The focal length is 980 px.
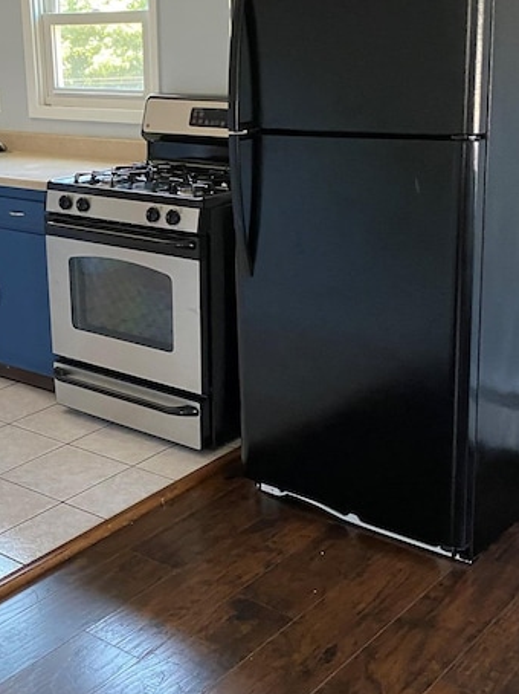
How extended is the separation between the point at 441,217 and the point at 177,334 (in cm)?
109

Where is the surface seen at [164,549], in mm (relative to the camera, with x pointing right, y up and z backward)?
(-272, -571, -2787)

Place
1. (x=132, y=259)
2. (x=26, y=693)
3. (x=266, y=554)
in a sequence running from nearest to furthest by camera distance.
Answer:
(x=26, y=693) < (x=266, y=554) < (x=132, y=259)

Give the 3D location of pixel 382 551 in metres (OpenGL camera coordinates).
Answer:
(0.34, -0.57, -2.82)

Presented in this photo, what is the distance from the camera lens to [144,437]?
3.51 meters

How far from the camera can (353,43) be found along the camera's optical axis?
2507 millimetres

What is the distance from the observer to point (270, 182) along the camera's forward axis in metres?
2.76

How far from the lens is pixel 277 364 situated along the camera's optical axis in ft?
9.58

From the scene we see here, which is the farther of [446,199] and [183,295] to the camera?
[183,295]

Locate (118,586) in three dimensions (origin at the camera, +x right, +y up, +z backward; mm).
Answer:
(-376, -631, -2603)

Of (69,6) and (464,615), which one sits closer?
(464,615)

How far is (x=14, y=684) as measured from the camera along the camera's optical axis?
221 cm

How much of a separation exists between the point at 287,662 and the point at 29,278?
2.05 meters

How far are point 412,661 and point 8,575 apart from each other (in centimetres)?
107

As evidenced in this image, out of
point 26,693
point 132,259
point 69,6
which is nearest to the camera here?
point 26,693

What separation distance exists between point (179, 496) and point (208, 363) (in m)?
0.44

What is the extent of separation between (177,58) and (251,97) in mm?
1332

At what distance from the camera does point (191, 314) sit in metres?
3.19

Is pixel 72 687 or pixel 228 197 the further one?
pixel 228 197

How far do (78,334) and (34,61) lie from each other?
62.4 inches

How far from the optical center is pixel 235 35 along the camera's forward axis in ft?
8.81

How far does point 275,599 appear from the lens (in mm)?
2562

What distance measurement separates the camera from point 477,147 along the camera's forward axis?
240cm
